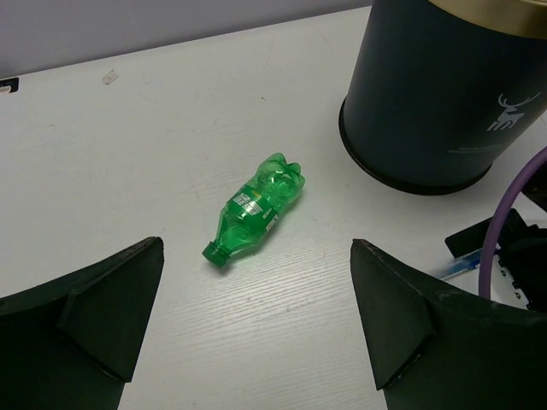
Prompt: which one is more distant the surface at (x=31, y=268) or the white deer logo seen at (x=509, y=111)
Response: surface at (x=31, y=268)

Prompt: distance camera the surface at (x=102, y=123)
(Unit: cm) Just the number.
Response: 52.7

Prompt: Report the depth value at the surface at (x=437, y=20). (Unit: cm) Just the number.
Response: 27.3

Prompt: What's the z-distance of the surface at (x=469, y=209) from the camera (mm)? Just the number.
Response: 448

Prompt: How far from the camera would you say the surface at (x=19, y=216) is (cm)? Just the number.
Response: 46.0

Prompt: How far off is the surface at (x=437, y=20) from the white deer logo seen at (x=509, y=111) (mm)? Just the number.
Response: 119

